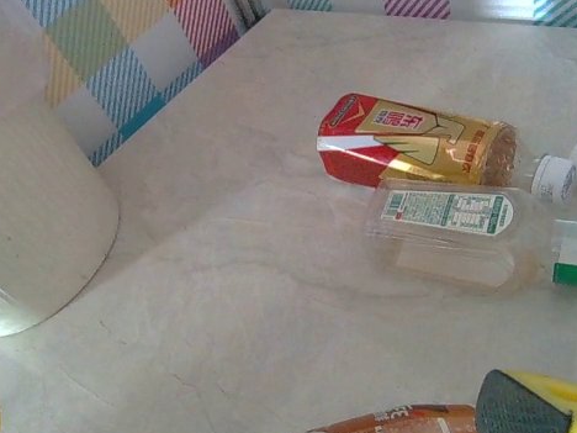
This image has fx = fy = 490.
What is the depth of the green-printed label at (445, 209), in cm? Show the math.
True size ≈ 7.6 cm
Edges: (386, 203), (512, 217)
Size in pixels = √((512 − 386)² + (217 − 203)²) = 127 px
Depth = focal length × true size / size in pixels = 490 × 7.6 / 127 = 29.3 cm
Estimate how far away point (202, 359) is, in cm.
38.4
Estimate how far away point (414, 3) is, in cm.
56.2
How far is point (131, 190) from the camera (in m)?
0.582
